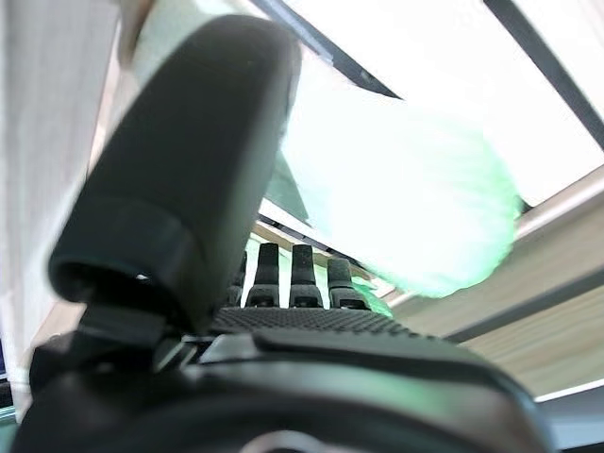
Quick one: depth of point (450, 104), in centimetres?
~22.0 centimetres
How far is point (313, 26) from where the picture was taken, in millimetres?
~184 millimetres
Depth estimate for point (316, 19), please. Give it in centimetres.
~18.2 centimetres
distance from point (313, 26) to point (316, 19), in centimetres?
~0.4 centimetres
